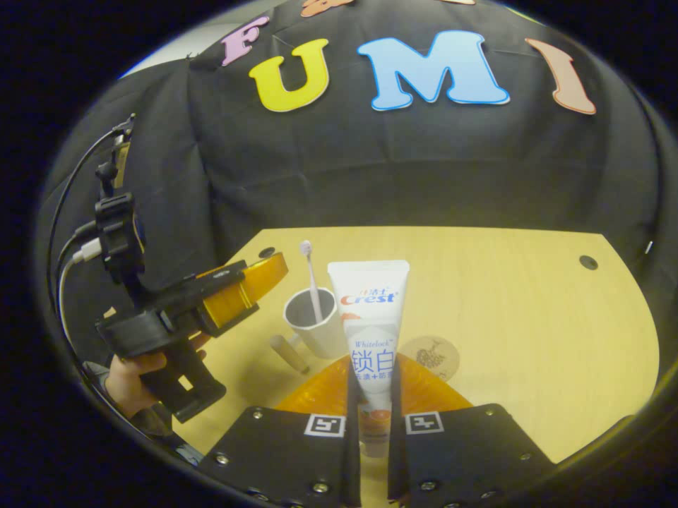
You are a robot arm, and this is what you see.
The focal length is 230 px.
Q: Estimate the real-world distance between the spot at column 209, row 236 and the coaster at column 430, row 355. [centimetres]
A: 106.8 centimetres
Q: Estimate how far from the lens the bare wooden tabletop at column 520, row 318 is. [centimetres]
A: 26.7 centimetres
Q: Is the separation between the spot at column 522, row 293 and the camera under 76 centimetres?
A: yes
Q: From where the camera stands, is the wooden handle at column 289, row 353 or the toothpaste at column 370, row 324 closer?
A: the toothpaste
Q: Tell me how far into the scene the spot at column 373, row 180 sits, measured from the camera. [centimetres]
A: 65.8 centimetres
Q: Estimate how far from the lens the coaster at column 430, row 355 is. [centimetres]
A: 27.8 centimetres
